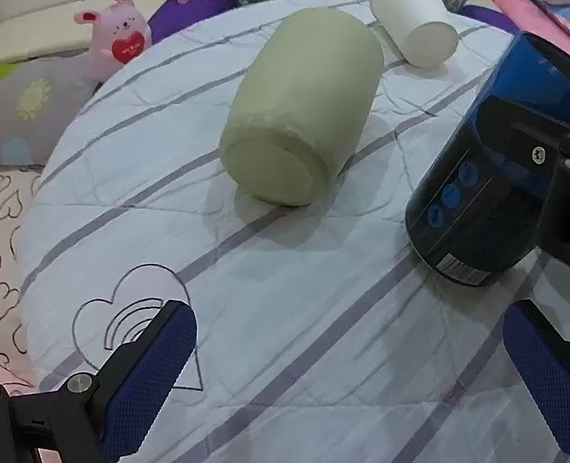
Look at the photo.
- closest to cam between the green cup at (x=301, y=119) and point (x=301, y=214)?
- the green cup at (x=301, y=119)
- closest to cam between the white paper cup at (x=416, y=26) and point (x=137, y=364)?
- point (x=137, y=364)
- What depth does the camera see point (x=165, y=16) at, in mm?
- ~650 mm
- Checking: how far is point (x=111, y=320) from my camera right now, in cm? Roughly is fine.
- ~16 cm
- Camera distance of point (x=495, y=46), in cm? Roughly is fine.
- ~32 cm
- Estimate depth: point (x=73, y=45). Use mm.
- ~824 mm
